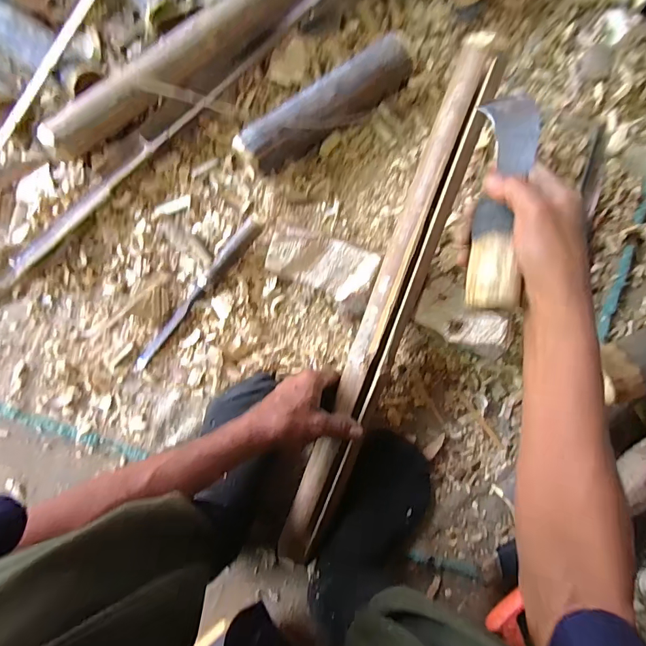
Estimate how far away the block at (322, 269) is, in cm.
54.5
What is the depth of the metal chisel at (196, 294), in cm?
54.7
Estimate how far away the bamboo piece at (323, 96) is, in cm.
54.9
